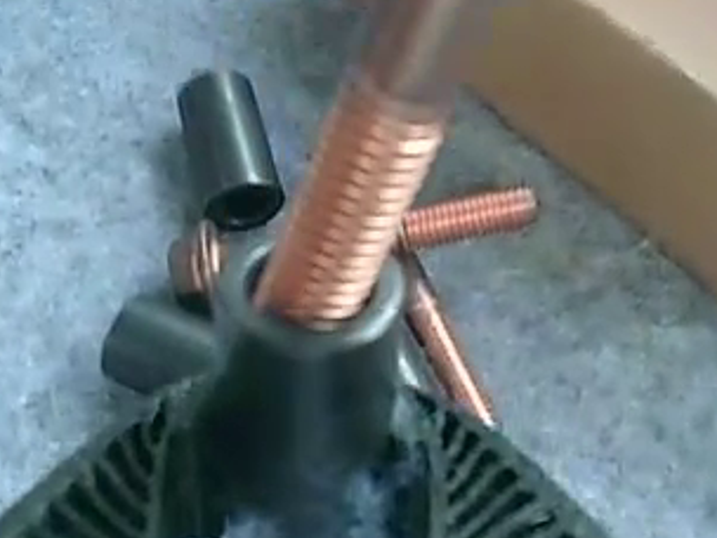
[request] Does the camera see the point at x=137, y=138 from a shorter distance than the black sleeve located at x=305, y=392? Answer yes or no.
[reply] no
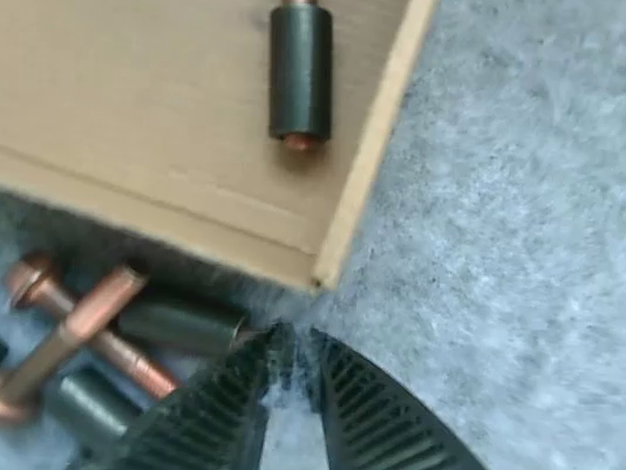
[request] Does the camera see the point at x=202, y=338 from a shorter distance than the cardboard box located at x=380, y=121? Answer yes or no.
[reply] no
